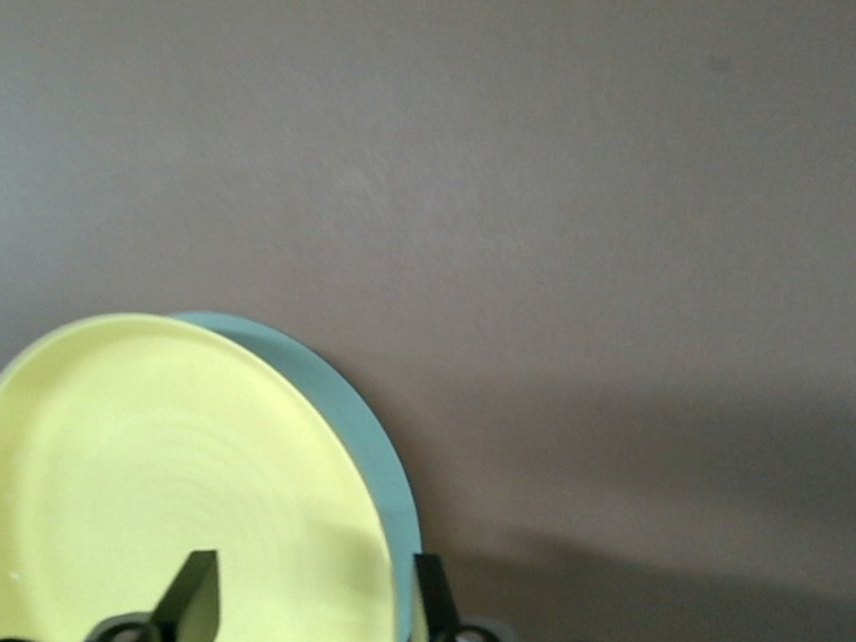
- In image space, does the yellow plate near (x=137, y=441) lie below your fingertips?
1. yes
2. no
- 2.
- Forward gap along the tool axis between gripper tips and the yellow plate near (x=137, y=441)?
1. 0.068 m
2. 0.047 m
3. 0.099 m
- 1.
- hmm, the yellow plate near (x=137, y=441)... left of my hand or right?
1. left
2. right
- 1.
